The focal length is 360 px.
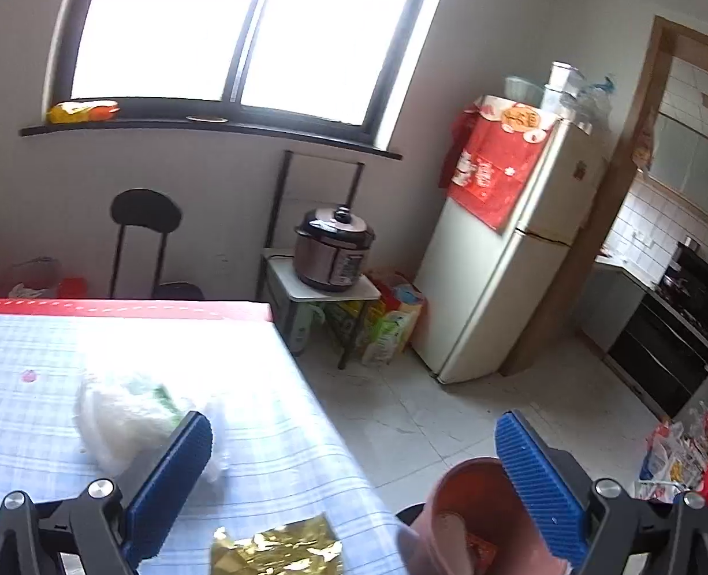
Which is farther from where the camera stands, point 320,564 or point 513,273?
point 513,273

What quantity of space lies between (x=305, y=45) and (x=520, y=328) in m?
1.729

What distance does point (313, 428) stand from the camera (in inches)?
15.99

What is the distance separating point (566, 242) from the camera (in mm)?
1491

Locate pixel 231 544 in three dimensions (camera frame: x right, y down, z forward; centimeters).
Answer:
(-11.4, 23.2, 24.9)

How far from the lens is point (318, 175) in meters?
1.453

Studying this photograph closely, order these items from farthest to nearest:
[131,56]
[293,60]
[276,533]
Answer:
[293,60]
[131,56]
[276,533]

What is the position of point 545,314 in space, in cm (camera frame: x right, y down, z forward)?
(105.1, 13.0, 175.3)

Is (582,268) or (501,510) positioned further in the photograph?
(582,268)

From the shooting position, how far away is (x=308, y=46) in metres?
1.249

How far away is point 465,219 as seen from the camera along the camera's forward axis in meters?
1.564

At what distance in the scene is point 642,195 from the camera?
2.594 metres

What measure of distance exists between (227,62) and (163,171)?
49.8 centimetres

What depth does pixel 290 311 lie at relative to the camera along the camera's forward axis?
1305 millimetres

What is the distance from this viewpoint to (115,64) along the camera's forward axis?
89.3 centimetres

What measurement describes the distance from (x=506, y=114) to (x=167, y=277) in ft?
5.322

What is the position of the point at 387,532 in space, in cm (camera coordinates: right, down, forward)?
(3.4, 24.2, 29.1)

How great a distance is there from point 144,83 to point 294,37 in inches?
24.60

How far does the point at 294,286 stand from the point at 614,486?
127.8cm

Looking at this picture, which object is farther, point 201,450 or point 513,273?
point 513,273

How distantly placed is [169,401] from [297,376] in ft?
0.661

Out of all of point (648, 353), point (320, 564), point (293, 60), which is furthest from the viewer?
point (648, 353)

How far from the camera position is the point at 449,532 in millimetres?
498
